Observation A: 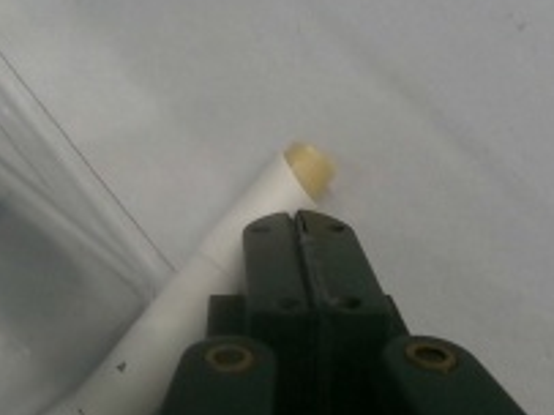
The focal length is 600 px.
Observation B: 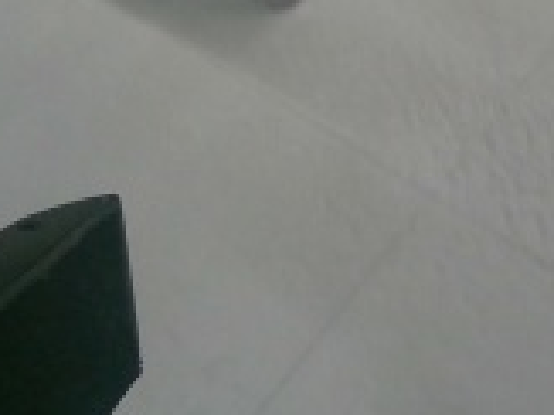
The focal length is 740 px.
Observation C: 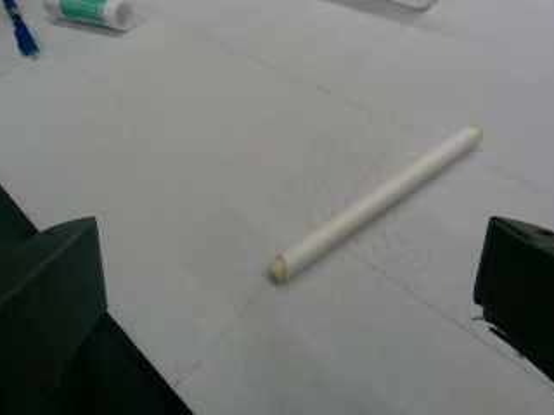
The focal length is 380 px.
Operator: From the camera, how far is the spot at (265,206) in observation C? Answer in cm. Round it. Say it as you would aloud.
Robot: Twenty-two centimetres
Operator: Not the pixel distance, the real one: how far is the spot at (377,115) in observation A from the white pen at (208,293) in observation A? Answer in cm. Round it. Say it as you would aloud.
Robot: Six centimetres
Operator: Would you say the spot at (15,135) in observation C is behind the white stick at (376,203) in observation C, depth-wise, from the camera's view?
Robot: Yes
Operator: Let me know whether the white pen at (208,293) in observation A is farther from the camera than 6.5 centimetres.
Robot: Yes
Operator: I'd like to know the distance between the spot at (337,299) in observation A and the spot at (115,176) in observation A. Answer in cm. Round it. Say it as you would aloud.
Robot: Seven centimetres
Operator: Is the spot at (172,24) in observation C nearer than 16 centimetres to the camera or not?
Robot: No
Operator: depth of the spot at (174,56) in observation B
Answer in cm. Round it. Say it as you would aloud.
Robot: Twenty-six centimetres
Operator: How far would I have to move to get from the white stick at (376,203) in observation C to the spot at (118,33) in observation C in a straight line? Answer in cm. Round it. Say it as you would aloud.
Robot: Twenty-nine centimetres
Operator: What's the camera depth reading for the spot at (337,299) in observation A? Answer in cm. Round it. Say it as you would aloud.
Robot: Eight centimetres
